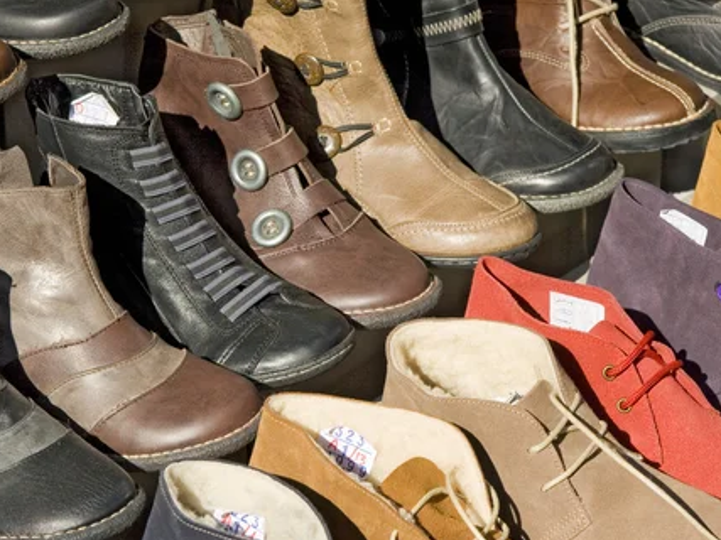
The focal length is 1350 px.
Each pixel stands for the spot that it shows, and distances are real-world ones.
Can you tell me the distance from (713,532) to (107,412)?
2.81ft

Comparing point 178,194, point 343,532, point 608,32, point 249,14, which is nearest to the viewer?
point 343,532

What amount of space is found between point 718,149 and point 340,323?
0.87 metres

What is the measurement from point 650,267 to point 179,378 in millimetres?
828

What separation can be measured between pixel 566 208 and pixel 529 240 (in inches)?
6.9

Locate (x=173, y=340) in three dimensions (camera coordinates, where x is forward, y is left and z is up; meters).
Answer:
(2.11, 0.29, -0.11)

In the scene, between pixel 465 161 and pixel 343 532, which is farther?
pixel 465 161

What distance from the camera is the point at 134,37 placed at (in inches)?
96.9

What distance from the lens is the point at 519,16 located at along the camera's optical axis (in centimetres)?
288

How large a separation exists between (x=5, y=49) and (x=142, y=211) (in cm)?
37

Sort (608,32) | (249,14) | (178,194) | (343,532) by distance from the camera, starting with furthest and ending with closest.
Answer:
(608,32)
(249,14)
(178,194)
(343,532)

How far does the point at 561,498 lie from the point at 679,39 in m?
1.68

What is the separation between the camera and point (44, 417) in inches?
71.4

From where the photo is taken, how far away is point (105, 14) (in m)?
2.30

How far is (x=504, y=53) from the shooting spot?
2.90 metres

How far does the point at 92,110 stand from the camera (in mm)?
2096

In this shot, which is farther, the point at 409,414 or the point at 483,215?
the point at 483,215

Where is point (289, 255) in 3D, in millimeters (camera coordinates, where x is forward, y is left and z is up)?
(2277, 119, 24)

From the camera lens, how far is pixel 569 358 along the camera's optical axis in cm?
199

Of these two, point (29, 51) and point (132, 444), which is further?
point (29, 51)

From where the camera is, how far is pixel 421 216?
8.09 ft

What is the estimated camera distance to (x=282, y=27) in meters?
2.42

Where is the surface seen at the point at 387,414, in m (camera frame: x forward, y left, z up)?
(1.76, -0.03, -0.19)
